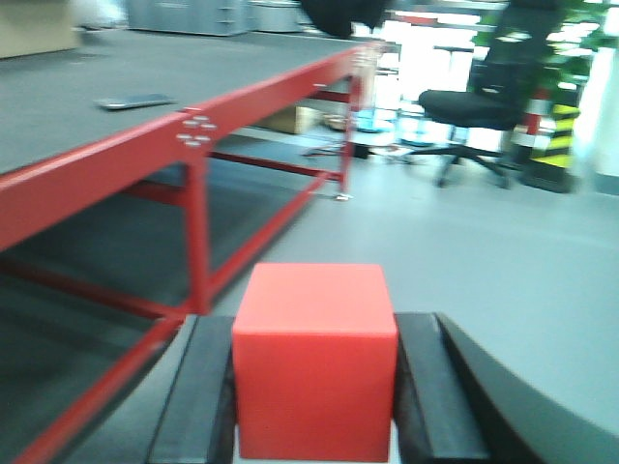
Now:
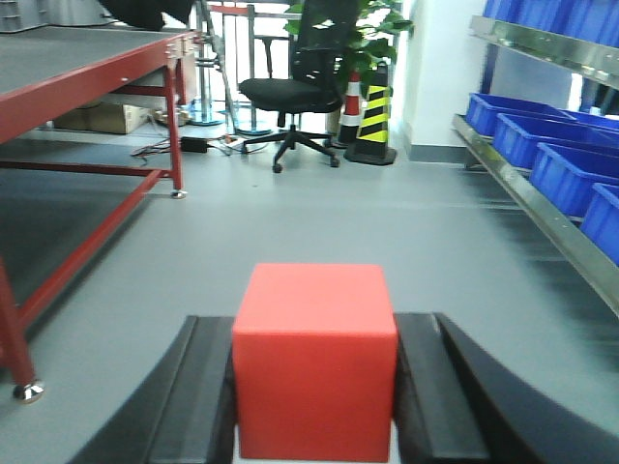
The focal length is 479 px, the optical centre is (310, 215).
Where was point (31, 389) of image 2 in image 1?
hidden
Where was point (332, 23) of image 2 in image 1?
[528, 37]
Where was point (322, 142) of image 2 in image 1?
[492, 160]
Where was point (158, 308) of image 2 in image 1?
hidden
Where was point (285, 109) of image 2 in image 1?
[460, 123]
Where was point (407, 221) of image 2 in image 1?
[586, 261]
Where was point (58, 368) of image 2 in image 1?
hidden
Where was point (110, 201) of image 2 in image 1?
[279, 195]
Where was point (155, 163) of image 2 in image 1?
[322, 165]
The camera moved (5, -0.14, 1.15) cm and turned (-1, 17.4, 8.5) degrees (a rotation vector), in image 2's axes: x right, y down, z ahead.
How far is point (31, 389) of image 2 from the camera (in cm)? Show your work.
Same point in image 1: hidden, so can't triangulate
Depth by eye ~ 130.7 cm
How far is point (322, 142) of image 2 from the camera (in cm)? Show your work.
Same point in image 1: (492, 160)
Lens distortion: small
Without the rotation = (492, 160) rotated by (1, -17.4, -8.5) degrees = (329, 141)
Disparity in x = 329 - 322 = 7 px, too small to triangulate
Depth by eye ~ 342.2 cm
